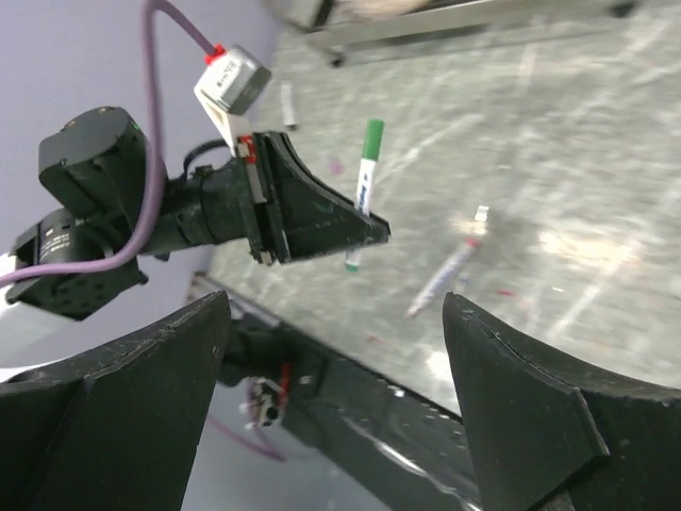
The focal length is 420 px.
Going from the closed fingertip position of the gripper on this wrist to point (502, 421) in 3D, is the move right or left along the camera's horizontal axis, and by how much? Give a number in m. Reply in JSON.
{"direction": "right", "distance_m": 0.040}

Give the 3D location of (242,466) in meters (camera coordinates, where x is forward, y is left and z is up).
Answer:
(0.609, 0.156, -0.314)

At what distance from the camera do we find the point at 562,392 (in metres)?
0.066

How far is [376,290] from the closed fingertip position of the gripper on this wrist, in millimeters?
366

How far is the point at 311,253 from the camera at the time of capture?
12.86 inches

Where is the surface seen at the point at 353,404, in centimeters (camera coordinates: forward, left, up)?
(49.7, -0.7, -18.0)

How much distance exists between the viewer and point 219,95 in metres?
0.288

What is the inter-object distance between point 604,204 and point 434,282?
0.179 meters

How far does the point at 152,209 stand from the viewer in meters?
0.289

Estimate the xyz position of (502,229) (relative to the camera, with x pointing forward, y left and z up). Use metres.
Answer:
(0.420, -0.155, 0.024)

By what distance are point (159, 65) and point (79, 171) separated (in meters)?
0.517

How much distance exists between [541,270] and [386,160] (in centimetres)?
24.3

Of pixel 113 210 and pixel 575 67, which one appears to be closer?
pixel 113 210

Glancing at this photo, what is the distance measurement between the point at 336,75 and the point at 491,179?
1.085ft

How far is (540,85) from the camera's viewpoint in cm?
42.2

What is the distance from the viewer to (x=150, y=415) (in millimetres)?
93

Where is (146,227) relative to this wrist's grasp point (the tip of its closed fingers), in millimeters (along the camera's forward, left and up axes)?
(141, 136, 37)

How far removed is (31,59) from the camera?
57.2 cm

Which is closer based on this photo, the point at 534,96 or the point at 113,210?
the point at 113,210

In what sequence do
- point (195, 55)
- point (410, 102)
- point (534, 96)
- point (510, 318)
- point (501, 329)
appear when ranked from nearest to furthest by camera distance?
point (501, 329) < point (510, 318) < point (534, 96) < point (410, 102) < point (195, 55)

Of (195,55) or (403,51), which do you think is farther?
(195,55)

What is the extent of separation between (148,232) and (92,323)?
20.59 inches

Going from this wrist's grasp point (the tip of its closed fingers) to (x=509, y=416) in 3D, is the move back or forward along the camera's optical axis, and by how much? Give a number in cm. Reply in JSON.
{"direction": "back", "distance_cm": 6.1}

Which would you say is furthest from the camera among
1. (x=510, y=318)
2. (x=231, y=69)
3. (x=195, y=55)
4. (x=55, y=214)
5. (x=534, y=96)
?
(x=195, y=55)

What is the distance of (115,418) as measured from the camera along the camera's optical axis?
0.261ft

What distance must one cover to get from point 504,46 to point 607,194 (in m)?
0.208

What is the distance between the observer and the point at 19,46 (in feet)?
1.844
